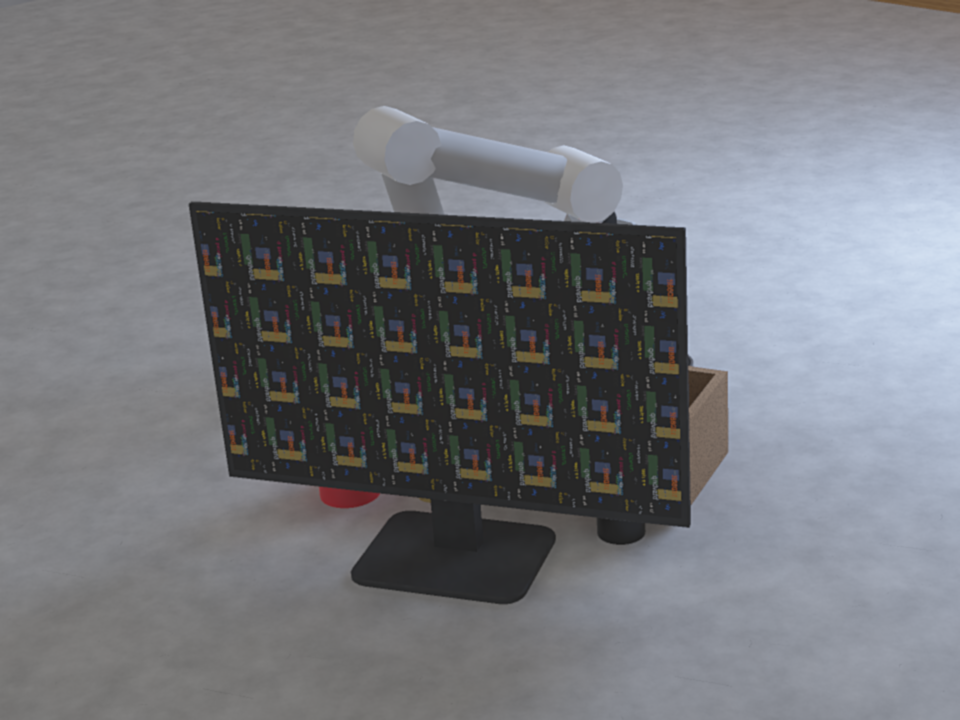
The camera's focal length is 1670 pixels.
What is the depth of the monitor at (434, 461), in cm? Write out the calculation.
Actual size ≈ 45.1 cm
Edge pixels: (427, 594), (447, 215)
Apparent size = √((447 - 427)² + (594 - 215)²) = 380 px
Depth = focal length · actual size / apparent size = 1670 · 45.1 / 380 = 198.2 cm
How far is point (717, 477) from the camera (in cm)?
216.6
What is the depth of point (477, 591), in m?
1.940
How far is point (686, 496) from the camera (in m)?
1.880
